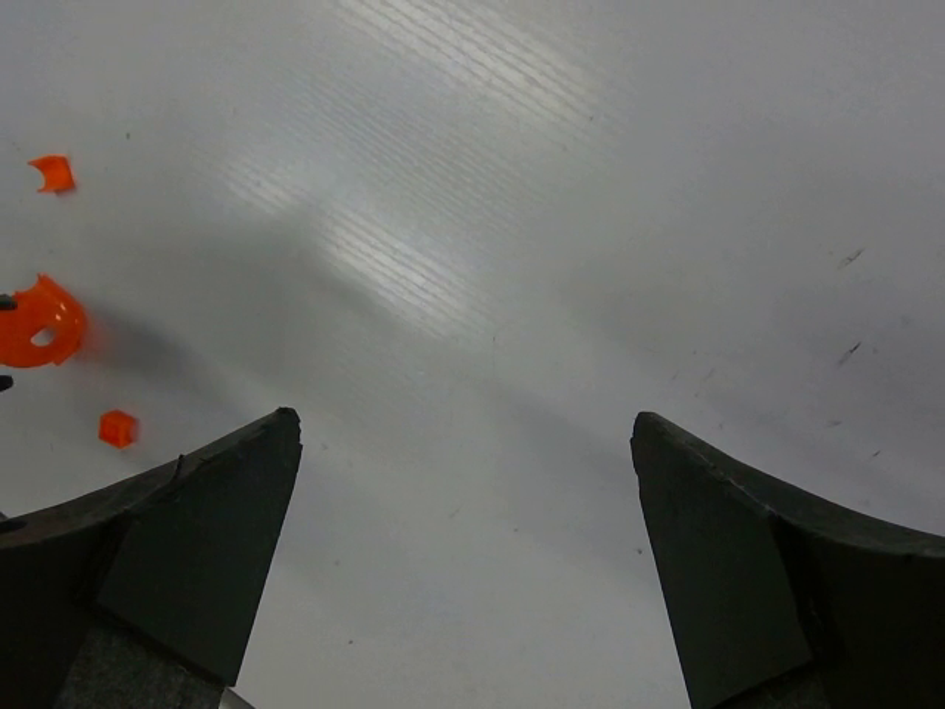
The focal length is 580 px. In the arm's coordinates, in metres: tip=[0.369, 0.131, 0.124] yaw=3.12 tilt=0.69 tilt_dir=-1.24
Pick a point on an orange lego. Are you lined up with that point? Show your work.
Orange lego: at (115, 424)
Going straight down, the gripper lands at: (545, 337)
Gap right in the picture ~ -0.247 m
Gap up in the picture ~ -0.064 m
Picture right, in the arm's axes = (cos(yaw), sin(yaw)) = (cos(3.12), sin(3.12)) = (-1.000, 0.022)
Picture up, in the arm's axes = (-sin(yaw), cos(yaw)) = (-0.022, -1.000)
Move = gap right * picture right + gap up * picture up = -0.247 * (-1.000, 0.022) + (-0.064) * (-0.022, -1.000) = (0.248, 0.059) m
Target = tip + move = (0.369, 0.131) + (0.248, 0.059) = (0.617, 0.190) m
Length of the move = sqrt(0.248**2 + 0.059**2) = 0.255 m
Lined up (within 0.02 m)? 0.255 >= 0.02, so no
